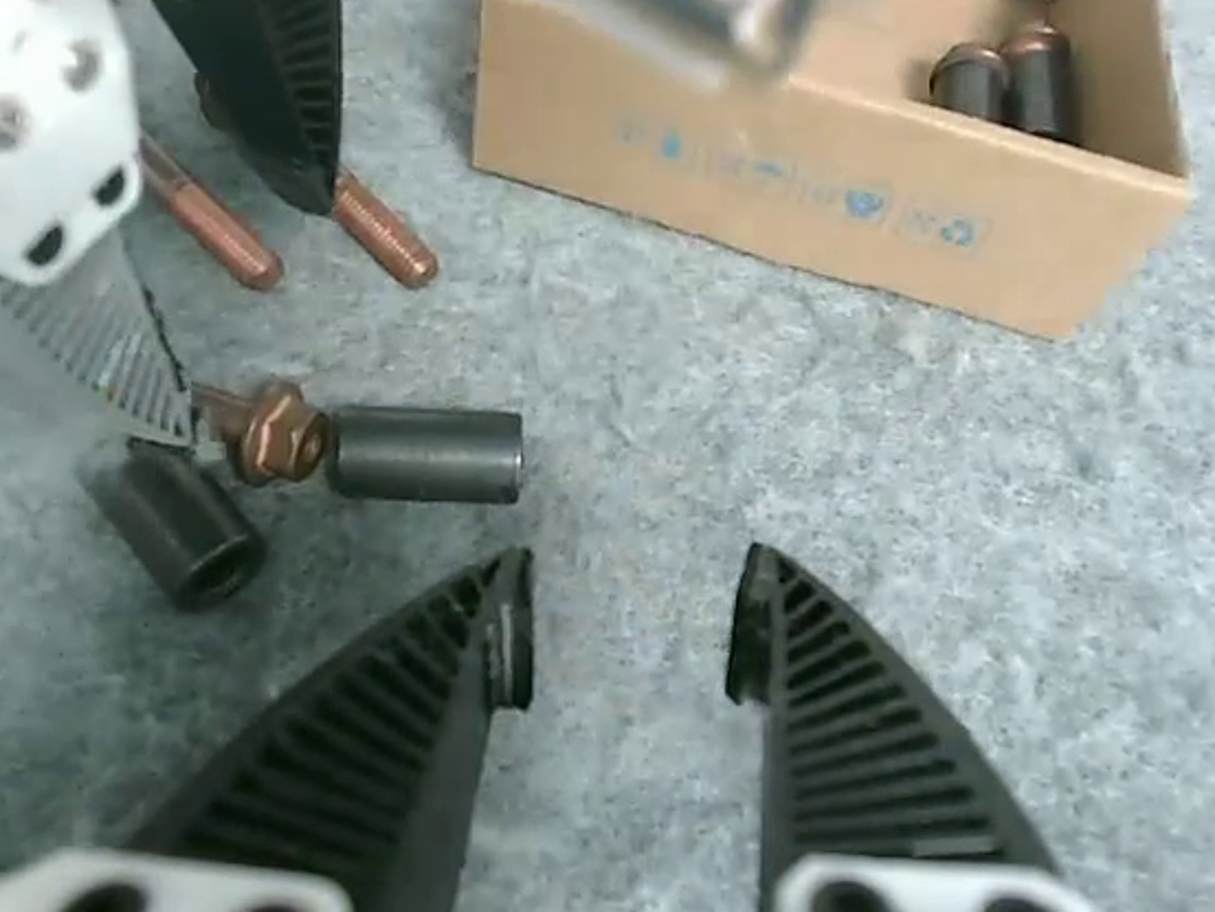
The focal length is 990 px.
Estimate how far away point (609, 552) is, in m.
0.19
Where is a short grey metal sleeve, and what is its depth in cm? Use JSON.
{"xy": [394, 453], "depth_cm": 18.4}
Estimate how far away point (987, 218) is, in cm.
21.7
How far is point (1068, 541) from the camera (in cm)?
21.1
